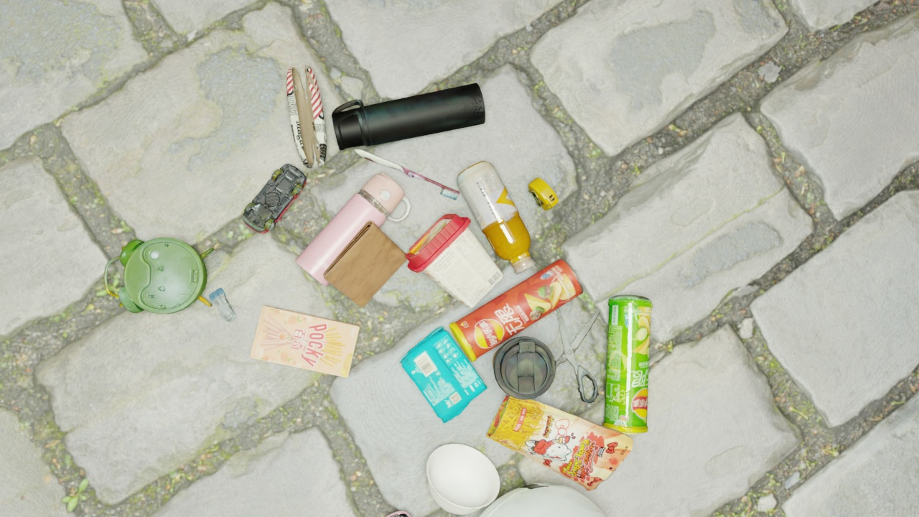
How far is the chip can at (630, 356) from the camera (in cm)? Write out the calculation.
Edge pixels: (629, 295), (625, 433)
True size across the line of sight ≈ 22.5 cm
Size in pixels = sqrt((629 - 625)^2 + (433 - 295)^2) = 138 px
Focal length ≈ 660 px
Depth = focal length * true size / size in pixels = 660 * 22.5 / 138 = 107.6 cm
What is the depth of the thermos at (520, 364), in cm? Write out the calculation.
Edge pixels: (493, 368), (555, 368)
True size across the line of sight ≈ 9.7 cm
Size in pixels = 555 - 493 = 62 px
Depth = focal length * true size / size in pixels = 660 * 9.7 / 62 = 103.3 cm
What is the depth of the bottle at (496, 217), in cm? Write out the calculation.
Edge pixels: (470, 166), (526, 269)
True size across the line of sight ≈ 19.1 cm
Size in pixels = sqrt((526 - 470)^2 + (269 - 166)^2) = 117 px
Depth = focal length * true size / size in pixels = 660 * 19.1 / 117 = 107.7 cm
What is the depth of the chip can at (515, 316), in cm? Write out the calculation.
Edge pixels: (458, 344), (574, 272)
True size across the line of sight ≈ 21.9 cm
Size in pixels = sqrt((574 - 458)^2 + (344 - 272)^2) = 137 px
Depth = focal length * true size / size in pixels = 660 * 21.9 / 137 = 105.5 cm
